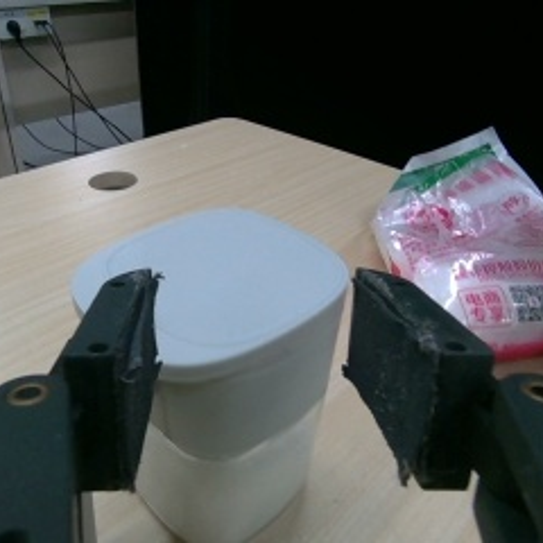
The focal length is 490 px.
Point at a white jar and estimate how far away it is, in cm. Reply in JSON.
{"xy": [211, 340], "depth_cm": 13.8}
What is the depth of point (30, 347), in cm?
29.7
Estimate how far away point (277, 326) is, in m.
0.143
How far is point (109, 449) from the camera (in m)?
0.075
